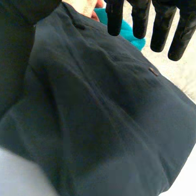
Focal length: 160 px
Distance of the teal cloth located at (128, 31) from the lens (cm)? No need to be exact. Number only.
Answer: 52
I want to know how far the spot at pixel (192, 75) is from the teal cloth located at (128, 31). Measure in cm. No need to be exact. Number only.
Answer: 32
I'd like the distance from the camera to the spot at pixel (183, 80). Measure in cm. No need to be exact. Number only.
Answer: 64
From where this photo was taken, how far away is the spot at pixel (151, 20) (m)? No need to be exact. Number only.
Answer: 0.74
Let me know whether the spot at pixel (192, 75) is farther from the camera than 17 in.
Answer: Yes
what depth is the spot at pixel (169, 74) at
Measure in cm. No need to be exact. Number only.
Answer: 68
